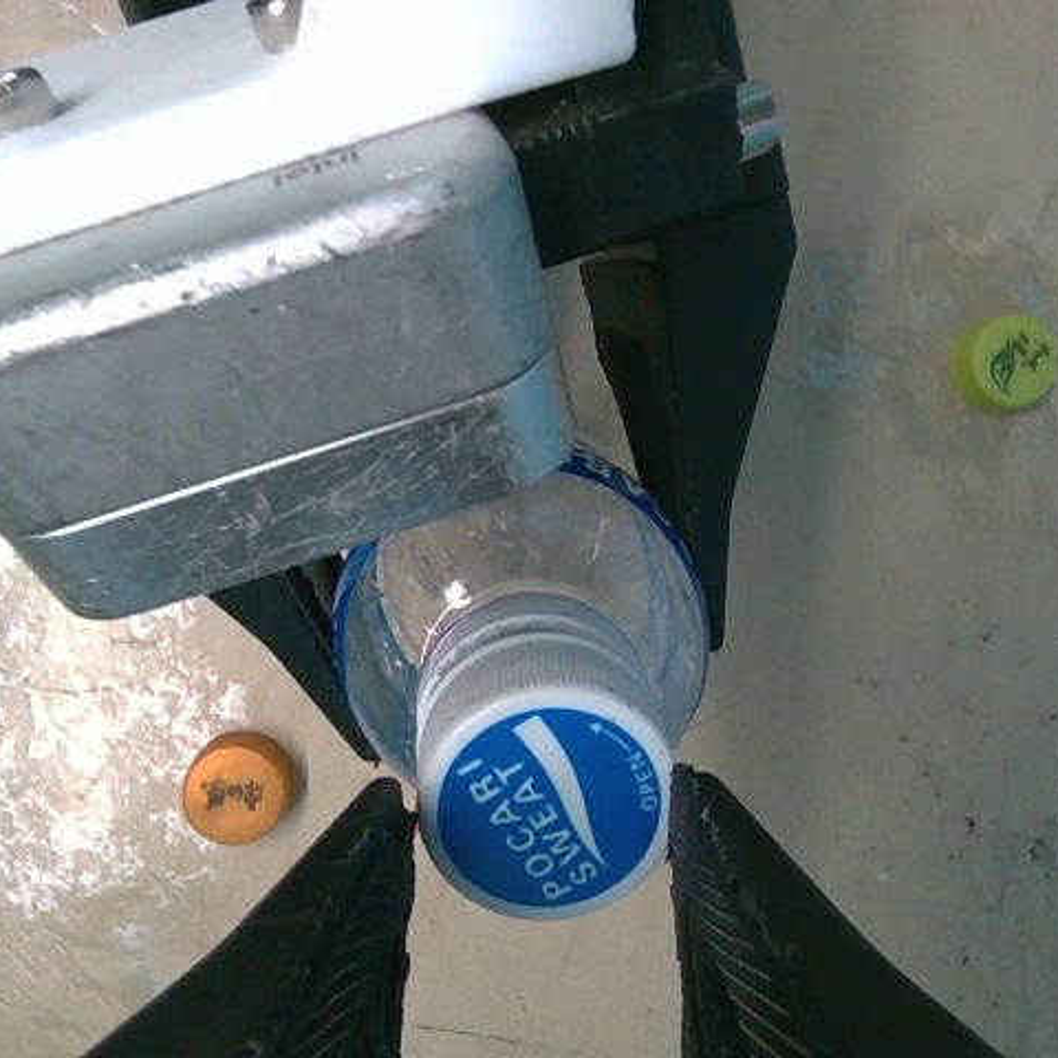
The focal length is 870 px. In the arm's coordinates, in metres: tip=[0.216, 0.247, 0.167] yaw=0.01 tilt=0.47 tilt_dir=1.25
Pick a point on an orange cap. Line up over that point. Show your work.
Orange cap: pixel (239, 787)
Where the gripper would land: (538, 818)
Error right in the picture ≈ -0.061 m
Error up in the picture ≈ -0.045 m (measured parallel to the ground, though from here the point appears above the landing spot)
Picture right, in the arm's axes = (cos(yaw), sin(yaw)) = (cos(0.01), sin(0.01)) = (1.000, 0.010)
Picture up, in the arm's axes = (-sin(yaw), cos(yaw)) = (-0.010, 1.000)
Move = error right · picture right + error up · picture up = -0.061 · (1.000, 0.010) + (-0.045) · (-0.010, 1.000) = (-0.061, -0.046) m
New position = tip + move = (0.216, 0.247) + (-0.061, -0.046) = (0.155, 0.201) m
Distance to move = √((-0.061)² + (-0.046)²) = 0.076 m
Already lined up (within 0.02 m)? 0.076 ≥ 0.02, so no
